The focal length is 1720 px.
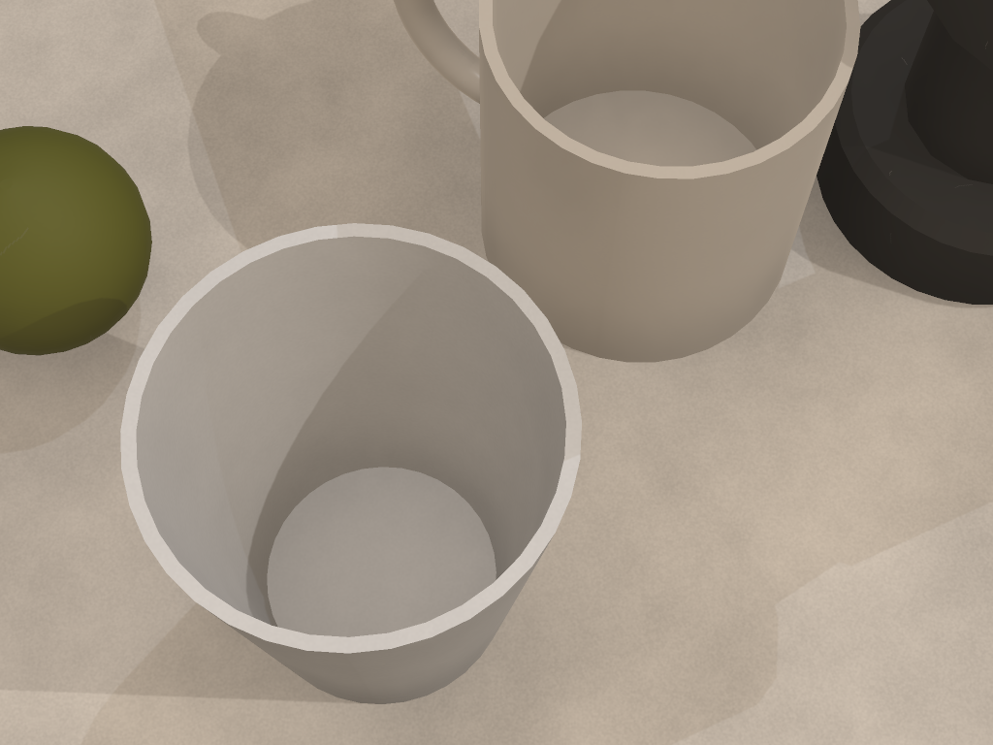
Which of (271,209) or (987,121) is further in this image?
(271,209)

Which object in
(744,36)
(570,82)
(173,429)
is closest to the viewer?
(173,429)

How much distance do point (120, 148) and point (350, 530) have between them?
0.425 feet

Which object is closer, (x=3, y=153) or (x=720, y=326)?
(x=3, y=153)

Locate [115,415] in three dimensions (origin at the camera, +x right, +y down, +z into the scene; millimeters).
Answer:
(-97, 11, 441)

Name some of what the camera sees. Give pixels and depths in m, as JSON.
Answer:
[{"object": "ball", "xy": [66, 241], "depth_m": 0.404}]

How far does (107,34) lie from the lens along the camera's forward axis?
0.487 m

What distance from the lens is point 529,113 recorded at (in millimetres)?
366

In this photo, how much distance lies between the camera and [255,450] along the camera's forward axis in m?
0.394

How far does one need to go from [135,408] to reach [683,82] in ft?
0.658

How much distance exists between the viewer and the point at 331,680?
366mm

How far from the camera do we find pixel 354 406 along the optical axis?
404 millimetres

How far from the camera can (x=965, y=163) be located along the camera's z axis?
0.424 metres

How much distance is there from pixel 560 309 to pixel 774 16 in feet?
0.291

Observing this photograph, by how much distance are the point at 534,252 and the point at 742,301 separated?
5.6 cm

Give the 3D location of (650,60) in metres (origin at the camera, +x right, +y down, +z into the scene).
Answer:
(0.041, -0.084, 0.462)

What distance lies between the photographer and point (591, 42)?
0.450 m

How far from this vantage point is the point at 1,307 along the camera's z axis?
40.7 cm
